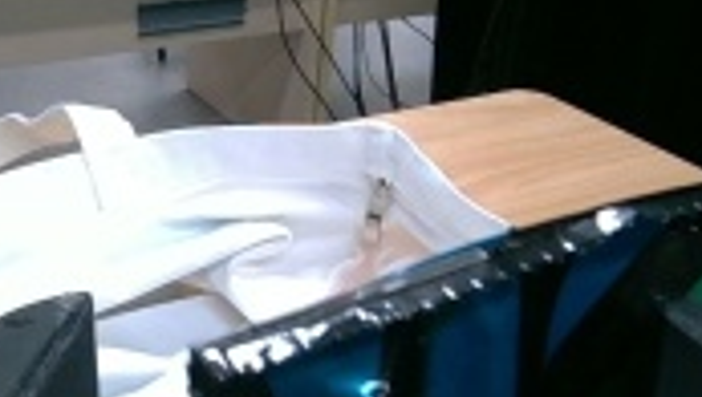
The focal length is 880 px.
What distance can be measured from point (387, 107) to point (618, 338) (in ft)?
6.281

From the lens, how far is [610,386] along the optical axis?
0.105 m

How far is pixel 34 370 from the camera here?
0.081 metres

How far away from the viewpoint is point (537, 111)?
0.710 meters

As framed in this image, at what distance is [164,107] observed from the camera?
2168mm

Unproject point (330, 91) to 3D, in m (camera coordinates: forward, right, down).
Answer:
(1.876, -0.047, -0.219)

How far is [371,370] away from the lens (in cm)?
8.9

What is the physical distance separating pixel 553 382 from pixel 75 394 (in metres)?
0.052

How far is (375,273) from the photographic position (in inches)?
15.82

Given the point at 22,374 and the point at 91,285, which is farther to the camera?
the point at 91,285

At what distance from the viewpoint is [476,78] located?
1.596 m

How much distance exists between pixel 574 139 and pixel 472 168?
0.102 meters

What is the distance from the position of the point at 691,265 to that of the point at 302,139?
0.935 feet

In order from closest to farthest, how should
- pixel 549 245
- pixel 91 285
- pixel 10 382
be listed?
pixel 10 382 → pixel 549 245 → pixel 91 285

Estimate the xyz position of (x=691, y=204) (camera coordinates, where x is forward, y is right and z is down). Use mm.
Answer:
(109, 40, 1)

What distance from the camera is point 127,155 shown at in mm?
382

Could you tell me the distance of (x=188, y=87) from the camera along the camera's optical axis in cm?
228.4

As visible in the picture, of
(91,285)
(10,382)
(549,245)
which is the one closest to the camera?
(10,382)

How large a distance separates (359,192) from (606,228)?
0.296 metres

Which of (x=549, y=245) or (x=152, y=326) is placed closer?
(x=549, y=245)

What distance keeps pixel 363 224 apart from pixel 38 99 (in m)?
1.882

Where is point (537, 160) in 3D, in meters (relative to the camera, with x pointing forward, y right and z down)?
(0.631, 0.128, -0.025)
